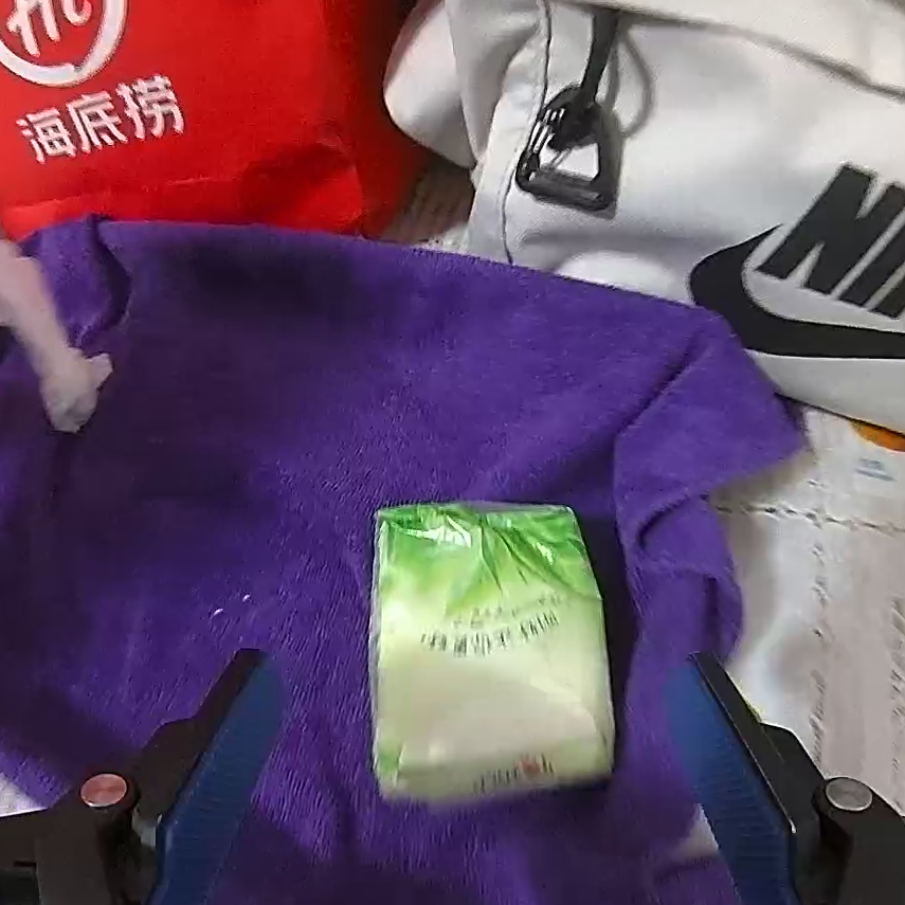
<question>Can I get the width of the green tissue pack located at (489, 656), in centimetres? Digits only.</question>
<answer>5.6</answer>
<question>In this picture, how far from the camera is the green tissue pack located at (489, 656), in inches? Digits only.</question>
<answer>5.8</answer>
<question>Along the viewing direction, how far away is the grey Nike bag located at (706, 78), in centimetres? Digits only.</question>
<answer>14.4</answer>
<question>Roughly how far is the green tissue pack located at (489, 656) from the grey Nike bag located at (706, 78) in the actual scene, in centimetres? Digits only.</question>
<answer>16.2</answer>
